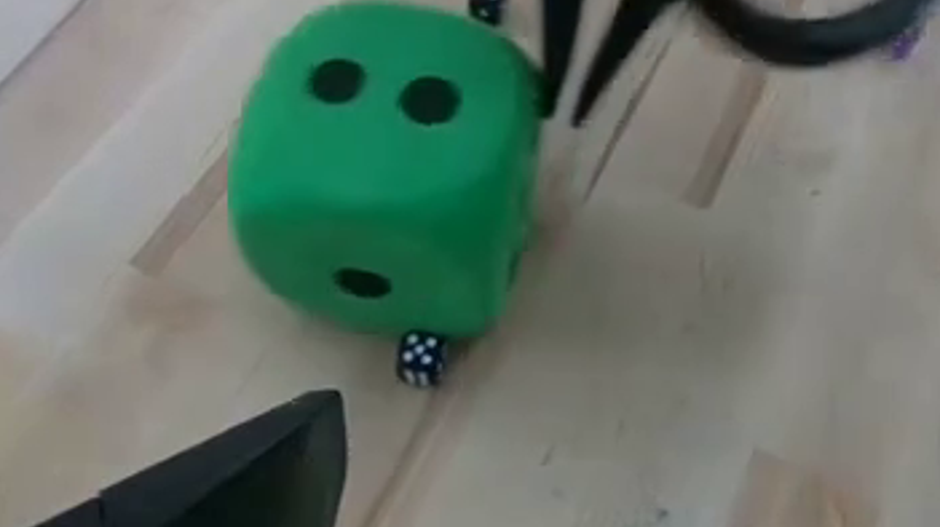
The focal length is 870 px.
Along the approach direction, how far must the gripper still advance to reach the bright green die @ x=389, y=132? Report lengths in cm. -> 13.8
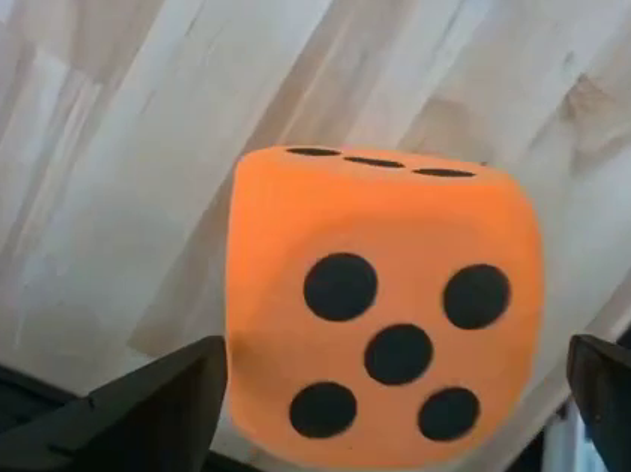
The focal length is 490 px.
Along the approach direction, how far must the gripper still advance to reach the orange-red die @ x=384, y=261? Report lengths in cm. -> 0.6
